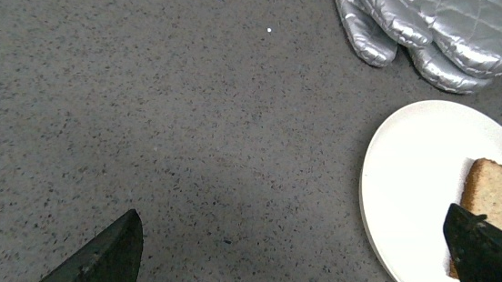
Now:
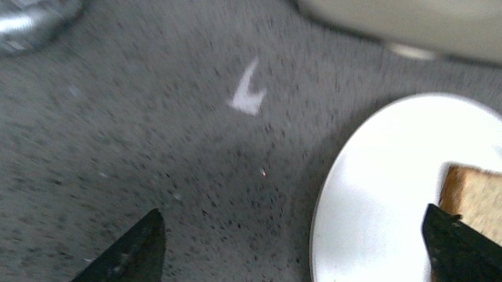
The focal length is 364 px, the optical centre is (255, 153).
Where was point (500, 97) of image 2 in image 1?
out of view
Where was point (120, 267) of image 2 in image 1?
on the gripper
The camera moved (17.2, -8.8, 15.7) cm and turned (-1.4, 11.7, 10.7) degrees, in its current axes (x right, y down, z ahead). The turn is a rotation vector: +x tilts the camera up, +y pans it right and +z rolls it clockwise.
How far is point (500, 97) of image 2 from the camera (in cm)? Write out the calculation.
Match in image 1: out of view, so can't triangulate
Estimated depth ≈ 28.0 cm
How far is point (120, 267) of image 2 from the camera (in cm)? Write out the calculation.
Match in image 1: it moves with the camera, so can't triangulate
Estimated depth ≈ 7.8 cm
